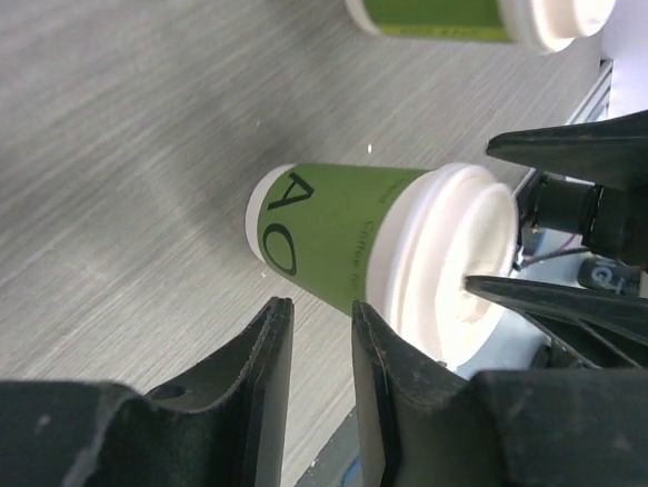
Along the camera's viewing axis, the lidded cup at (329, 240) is 18.2cm out.
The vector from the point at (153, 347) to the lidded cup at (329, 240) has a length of 10.6cm.
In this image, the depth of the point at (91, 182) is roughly 17.7cm.
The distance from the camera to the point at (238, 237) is 23.6cm.
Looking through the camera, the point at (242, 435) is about 6.2cm away.
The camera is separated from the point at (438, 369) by 8.5cm.
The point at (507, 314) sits 60.2cm from the camera.
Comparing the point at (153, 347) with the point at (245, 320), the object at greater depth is the point at (245, 320).
